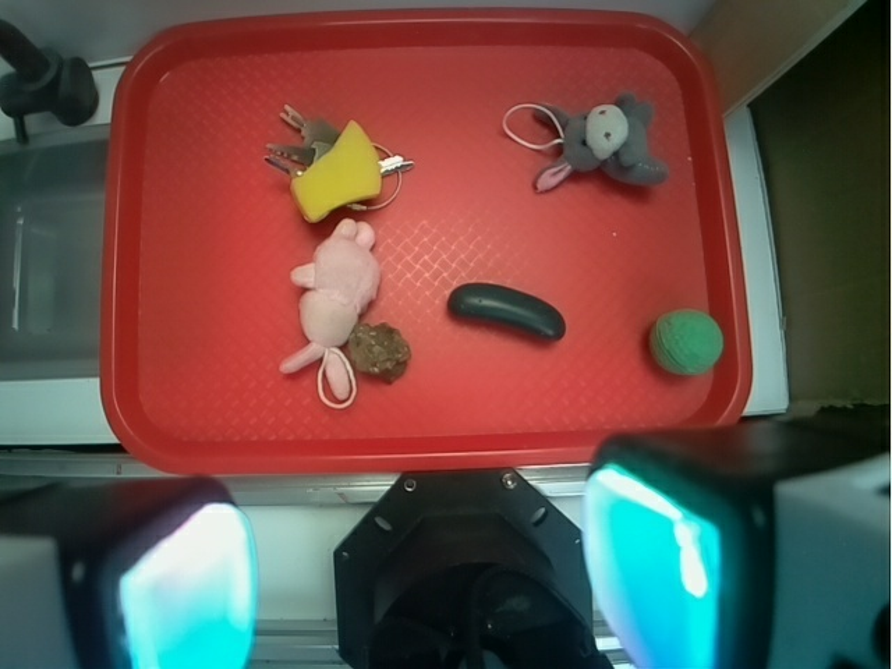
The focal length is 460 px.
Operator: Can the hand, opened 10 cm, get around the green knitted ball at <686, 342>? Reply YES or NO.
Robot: YES
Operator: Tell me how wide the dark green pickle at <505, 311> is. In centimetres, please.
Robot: About 2.4 cm across.
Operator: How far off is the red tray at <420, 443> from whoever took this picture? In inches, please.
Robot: Approximately 11.3 in.
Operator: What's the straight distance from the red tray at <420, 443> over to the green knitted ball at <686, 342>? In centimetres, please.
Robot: They're about 17.6 cm apart.
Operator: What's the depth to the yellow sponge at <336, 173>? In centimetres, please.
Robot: 27.9 cm from the camera.
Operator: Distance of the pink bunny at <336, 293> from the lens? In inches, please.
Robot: Approximately 10.8 in.
